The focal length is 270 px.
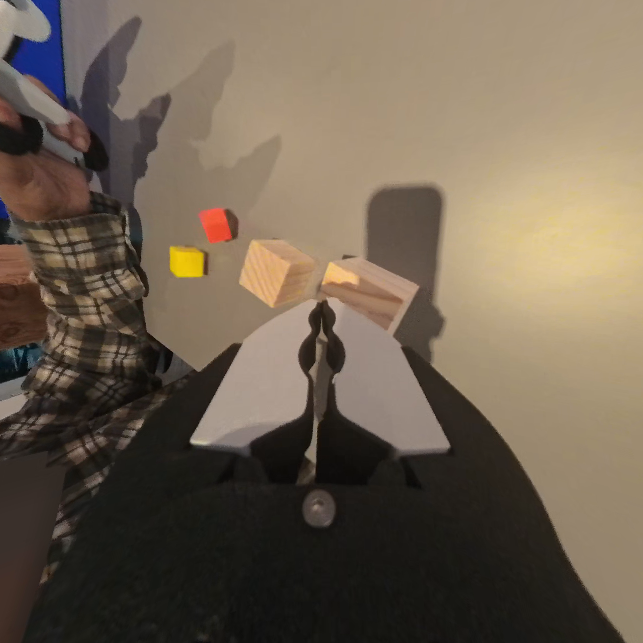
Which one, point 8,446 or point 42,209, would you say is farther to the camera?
point 8,446

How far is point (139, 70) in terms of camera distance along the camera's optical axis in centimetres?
26.2

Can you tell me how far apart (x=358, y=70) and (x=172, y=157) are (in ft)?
0.66

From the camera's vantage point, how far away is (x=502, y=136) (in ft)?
0.50

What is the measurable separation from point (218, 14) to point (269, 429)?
0.31 meters

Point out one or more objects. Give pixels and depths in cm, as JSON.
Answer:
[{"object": "red cube", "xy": [215, 225], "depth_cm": 25.0}, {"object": "yellow cube", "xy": [186, 261], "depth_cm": 27.0}, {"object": "plaid sleeve", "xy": [83, 295], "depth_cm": 31.4}, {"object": "biggest plain wooden cube", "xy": [368, 295], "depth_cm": 16.1}]

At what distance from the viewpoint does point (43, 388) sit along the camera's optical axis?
35.9 centimetres

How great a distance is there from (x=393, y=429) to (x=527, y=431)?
178 millimetres

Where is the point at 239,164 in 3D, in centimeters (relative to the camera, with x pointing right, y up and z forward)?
(-7.2, 13.8, 23.8)

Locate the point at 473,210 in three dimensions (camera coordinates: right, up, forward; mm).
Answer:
(94, 69, 167)

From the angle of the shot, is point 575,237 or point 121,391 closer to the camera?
point 575,237

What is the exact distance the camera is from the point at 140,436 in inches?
2.54

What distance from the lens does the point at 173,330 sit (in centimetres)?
35.2

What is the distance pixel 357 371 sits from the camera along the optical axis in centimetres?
8.4

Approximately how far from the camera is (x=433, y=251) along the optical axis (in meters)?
0.18

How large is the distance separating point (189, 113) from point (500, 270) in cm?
29.4

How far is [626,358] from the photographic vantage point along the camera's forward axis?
0.496 ft

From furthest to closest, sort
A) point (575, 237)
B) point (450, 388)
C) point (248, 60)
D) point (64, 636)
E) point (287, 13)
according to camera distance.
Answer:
point (248, 60) > point (287, 13) > point (575, 237) > point (450, 388) > point (64, 636)
